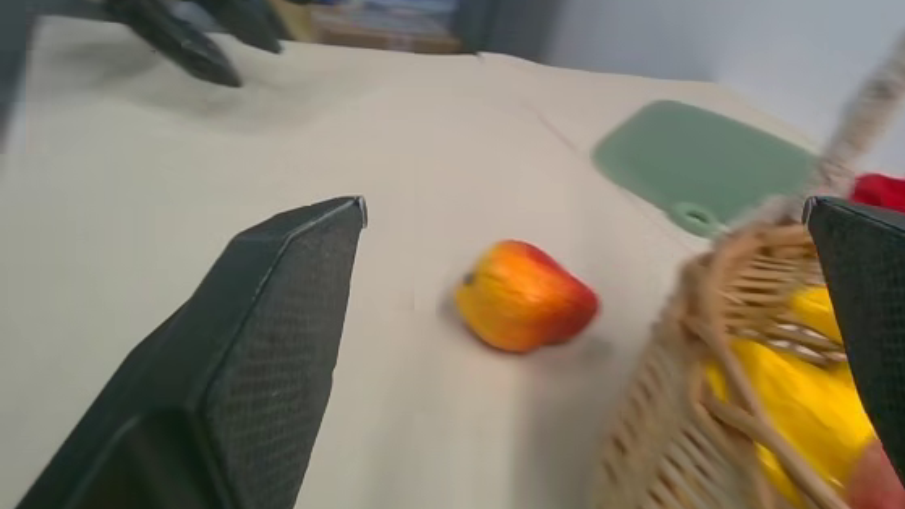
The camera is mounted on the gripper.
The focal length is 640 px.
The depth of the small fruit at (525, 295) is 29.6 cm.
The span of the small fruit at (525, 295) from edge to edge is 6.0 cm.
